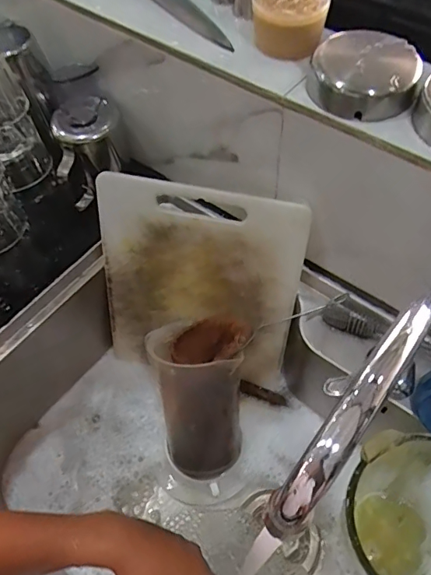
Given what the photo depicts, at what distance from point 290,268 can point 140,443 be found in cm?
32.1

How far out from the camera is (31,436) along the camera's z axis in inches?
25.84

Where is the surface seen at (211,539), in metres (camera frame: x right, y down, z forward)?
(-0.004, 0.318, 0.582)

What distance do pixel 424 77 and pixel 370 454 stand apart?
352 mm

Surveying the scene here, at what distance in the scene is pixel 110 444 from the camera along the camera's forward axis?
64.8 centimetres

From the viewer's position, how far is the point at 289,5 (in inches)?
18.74

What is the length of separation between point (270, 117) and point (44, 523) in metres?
0.43

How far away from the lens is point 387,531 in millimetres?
566

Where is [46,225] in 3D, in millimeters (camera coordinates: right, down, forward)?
(-225, -83, 627)

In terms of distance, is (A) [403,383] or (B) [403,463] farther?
(B) [403,463]

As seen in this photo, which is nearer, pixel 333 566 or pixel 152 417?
pixel 333 566

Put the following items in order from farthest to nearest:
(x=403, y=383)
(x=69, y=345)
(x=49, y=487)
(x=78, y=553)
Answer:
(x=69, y=345), (x=49, y=487), (x=403, y=383), (x=78, y=553)

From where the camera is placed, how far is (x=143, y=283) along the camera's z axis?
0.62m

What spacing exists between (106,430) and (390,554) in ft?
1.32

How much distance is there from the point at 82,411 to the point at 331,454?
1.734ft

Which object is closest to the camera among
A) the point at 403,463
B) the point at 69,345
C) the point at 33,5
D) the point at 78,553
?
the point at 78,553

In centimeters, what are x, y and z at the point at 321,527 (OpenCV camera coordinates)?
(13.4, 30.2, 57.7)

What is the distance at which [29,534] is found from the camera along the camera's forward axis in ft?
1.25

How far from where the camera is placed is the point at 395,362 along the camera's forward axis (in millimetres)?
240

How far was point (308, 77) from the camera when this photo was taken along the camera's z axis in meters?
0.46

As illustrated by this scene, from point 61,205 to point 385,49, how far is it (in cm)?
43.0

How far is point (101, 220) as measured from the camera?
58.5 centimetres

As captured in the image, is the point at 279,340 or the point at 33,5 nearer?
the point at 279,340
